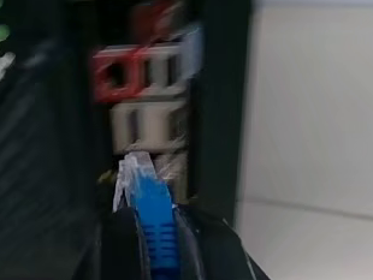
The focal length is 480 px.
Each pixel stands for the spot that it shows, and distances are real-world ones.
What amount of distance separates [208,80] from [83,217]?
85 millimetres

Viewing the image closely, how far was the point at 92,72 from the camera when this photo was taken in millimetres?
176

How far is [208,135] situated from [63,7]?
74 mm

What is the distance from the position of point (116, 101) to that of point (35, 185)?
0.179ft

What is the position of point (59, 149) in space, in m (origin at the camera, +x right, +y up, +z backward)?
(-0.052, -0.004, -0.192)

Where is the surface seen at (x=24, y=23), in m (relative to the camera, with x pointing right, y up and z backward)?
(-0.056, 0.041, -0.162)

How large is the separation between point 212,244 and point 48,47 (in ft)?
0.384

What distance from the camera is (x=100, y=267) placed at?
7.0 centimetres

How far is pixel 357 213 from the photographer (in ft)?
0.937

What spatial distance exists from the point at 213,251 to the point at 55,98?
12.2 centimetres

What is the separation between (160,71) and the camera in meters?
0.178

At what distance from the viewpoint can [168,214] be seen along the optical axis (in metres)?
0.094

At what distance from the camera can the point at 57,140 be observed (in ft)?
0.620

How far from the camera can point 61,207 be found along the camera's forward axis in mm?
208

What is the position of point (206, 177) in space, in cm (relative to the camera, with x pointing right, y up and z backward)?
(0.8, -1.6, -20.3)

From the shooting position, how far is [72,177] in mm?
200

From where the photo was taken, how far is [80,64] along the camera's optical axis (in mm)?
173
